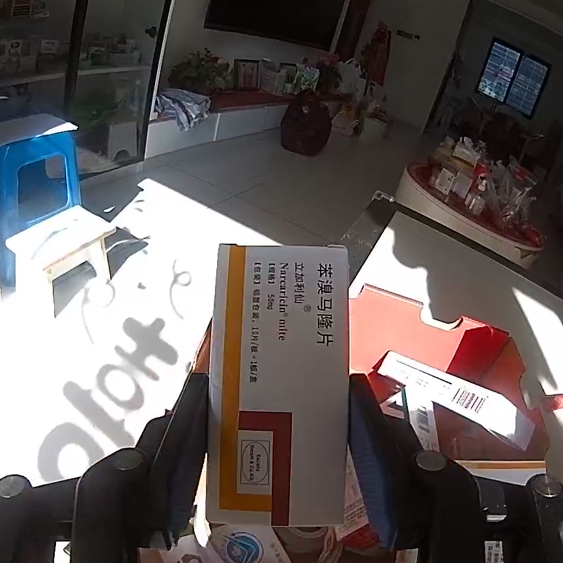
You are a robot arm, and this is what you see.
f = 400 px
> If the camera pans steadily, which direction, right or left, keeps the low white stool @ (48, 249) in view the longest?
left
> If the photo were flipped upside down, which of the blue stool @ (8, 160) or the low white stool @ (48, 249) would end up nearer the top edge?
the low white stool
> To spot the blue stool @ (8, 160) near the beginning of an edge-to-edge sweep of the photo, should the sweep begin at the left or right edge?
left
